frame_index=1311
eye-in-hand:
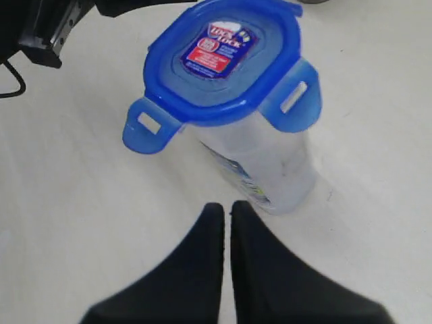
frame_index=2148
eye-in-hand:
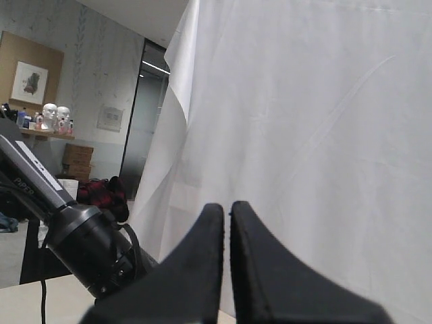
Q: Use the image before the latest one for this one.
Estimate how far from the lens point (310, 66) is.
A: 160 millimeters.
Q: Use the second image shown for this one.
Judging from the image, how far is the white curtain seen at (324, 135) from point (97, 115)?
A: 4007 millimeters.
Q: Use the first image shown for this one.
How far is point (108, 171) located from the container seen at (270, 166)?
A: 254 millimeters.
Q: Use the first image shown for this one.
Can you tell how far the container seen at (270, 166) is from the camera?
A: 215 millimeters.
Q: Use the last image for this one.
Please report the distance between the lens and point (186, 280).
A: 67 millimeters.
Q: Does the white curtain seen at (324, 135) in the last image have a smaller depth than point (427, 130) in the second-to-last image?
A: No.
